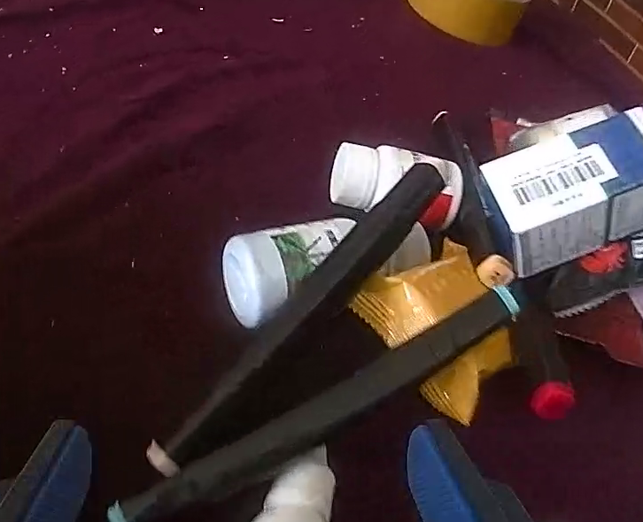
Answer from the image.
What is the distance between the spot at pixel (0, 268) and the spot at pixel (278, 359), measured point to point in centimeters? 12.0 cm
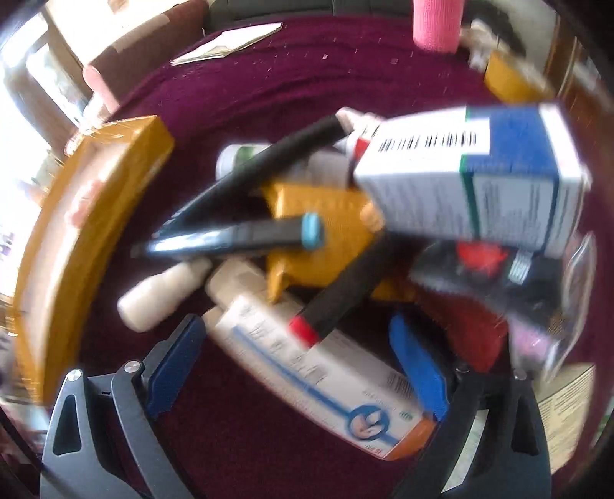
What is the distance between the spot at pixel (142, 326) and the spot at pixel (237, 72), measured point to point in centimeters? 32.3 cm
